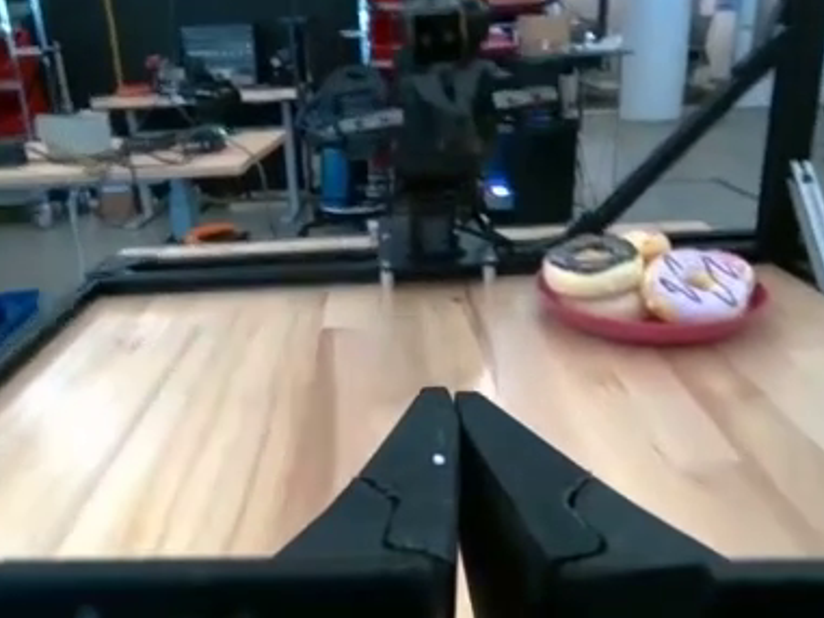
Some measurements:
Operator: Ignore everything else; how wide is the chocolate-iced donut near (593,266)? Answer in a sentence.
Robot: I'd estimate 7.8 cm.
Operator: Measure the chocolate-iced donut near (593,266) to the pink plate near (652,333), straight line. Tell me briefly.
Robot: ~7.4 cm
Operator: what is distance of the pink plate to the camera
Tell me briefly.
Robot: About 54.2 cm from the camera.
